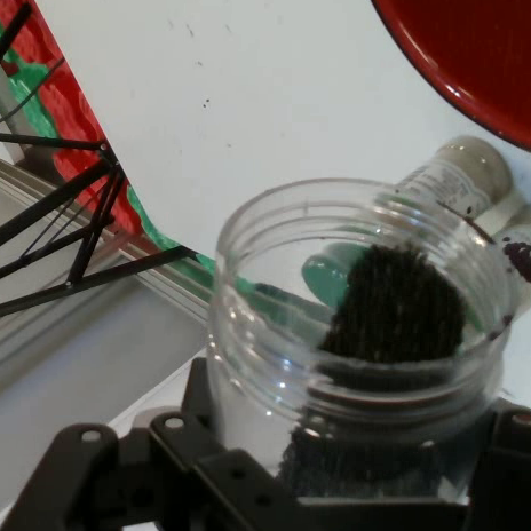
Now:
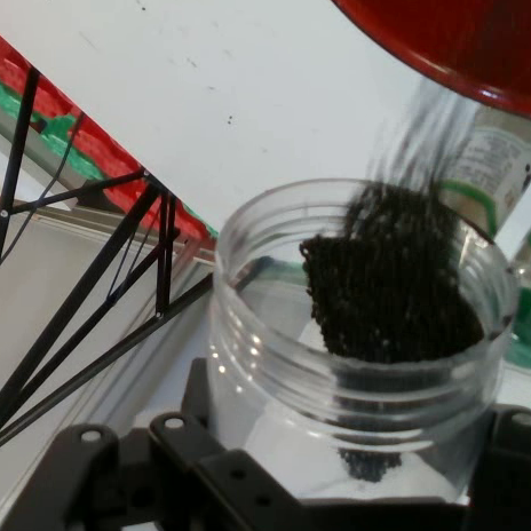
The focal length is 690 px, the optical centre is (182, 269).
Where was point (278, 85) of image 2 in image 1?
[265, 77]
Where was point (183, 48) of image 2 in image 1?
[187, 13]
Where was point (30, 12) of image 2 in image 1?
out of view
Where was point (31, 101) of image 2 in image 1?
[12, 36]
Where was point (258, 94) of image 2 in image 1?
[242, 82]
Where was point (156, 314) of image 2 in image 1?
[66, 282]
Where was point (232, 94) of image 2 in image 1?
[218, 75]
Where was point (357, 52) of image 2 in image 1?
[350, 60]
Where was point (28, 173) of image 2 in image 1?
out of view
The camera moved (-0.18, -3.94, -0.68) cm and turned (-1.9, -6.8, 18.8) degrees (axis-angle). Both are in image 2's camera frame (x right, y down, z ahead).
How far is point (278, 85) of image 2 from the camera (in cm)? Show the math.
In image 1: (265, 77)
Lens distortion: small
Corrected for the turn = (265, 77) rotated by (1.9, 6.8, -18.8) degrees = (277, 19)
Parallax in y = 19 − 85 = -66 px
Pixels from centre = 19 − 269 = -250 px
Depth = (focal length × move down − pixels from centre × move ahead) ÷ parallax = (690 × (-3.94) − (-250) × (-0.68)) ÷ (-66) = (-2718.6 − 170) ÷ (-66) = -2888.6 ÷ (-66) = 43.8 cm
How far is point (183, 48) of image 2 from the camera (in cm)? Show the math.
In image 1: (187, 13)
Lens distortion: small
Corrected for the turn = (187, 13) rotated by (1.9, 6.8, -18.8) degrees = (180, -14)
Parallax in y = -14 − 48 = -62 px
Pixels from centre = -14 − 269 = -283 px
Depth = (focal length × move down − pixels from centre × move ahead) ÷ parallax = (690 × (-3.94) − (-283) × (-0.68)) ÷ (-62) = (-2718.6 − 192.44) ÷ (-62) = -2911.04 ÷ (-62) = 47.0 cm
